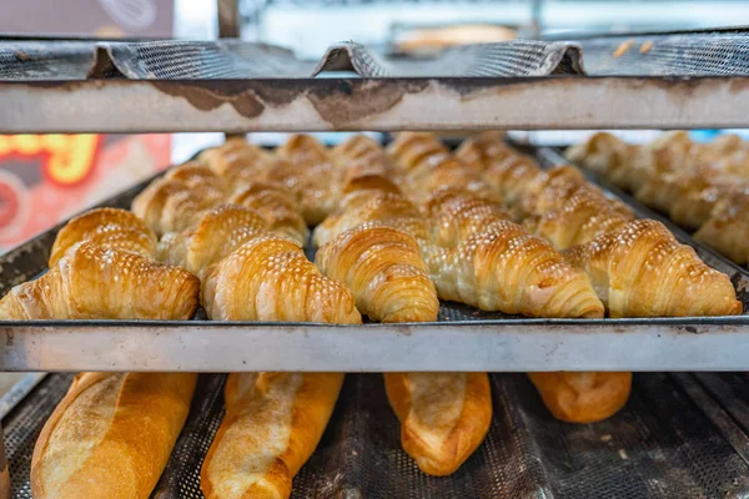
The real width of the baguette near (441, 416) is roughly 72 mm.
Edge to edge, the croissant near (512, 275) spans 57 mm.
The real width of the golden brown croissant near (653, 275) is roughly 60 mm.
